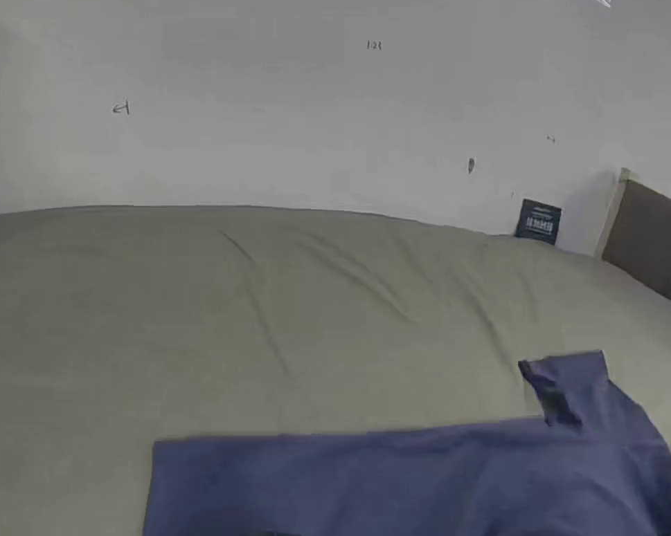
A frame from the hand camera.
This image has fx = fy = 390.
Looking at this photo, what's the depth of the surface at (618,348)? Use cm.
60.4
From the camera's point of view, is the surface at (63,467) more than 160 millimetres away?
Yes.
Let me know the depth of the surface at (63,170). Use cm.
92.2
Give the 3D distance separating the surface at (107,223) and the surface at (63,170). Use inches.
12.7
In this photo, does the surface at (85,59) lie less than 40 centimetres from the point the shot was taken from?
No.
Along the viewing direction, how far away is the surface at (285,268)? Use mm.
643
